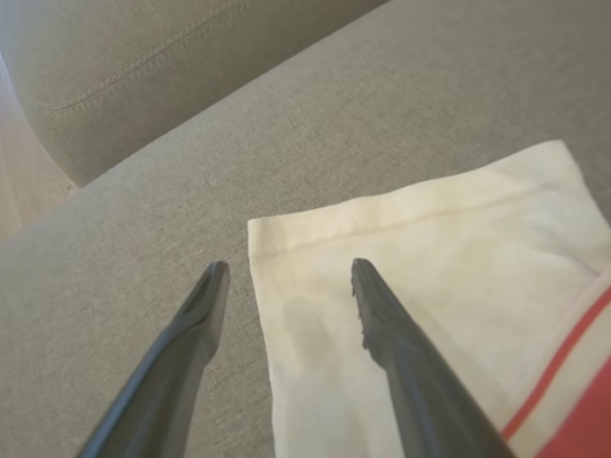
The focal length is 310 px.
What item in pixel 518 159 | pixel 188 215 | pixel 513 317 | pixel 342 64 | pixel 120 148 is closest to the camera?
pixel 513 317

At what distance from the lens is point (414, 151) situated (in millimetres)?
152

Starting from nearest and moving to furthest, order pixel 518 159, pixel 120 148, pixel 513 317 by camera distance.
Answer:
pixel 513 317 → pixel 518 159 → pixel 120 148

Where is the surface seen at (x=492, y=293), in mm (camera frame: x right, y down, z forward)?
(70, 24, 119)

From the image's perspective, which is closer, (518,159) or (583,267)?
(583,267)

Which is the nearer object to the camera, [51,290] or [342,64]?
[51,290]

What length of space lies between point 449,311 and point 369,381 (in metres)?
0.04

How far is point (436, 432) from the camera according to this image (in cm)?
5.7

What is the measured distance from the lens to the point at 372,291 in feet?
0.29

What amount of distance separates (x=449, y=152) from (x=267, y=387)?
0.13 metres

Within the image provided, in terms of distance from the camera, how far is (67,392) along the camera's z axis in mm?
134

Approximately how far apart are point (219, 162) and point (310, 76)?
7.8 cm

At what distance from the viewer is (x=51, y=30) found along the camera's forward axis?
10.78 inches

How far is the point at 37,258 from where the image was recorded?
0.17 meters

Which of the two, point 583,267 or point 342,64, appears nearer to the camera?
point 583,267

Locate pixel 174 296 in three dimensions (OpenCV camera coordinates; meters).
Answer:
(-0.062, 0.032, 0.143)

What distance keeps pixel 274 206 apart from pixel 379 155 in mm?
56

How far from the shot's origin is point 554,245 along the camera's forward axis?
0.12 m

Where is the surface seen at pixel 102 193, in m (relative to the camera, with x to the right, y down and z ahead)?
(-0.130, -0.023, 0.192)

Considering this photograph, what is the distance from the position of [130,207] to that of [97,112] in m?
0.16

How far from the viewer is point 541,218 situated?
0.417ft

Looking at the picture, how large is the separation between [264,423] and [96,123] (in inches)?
11.69

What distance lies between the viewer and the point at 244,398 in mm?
121
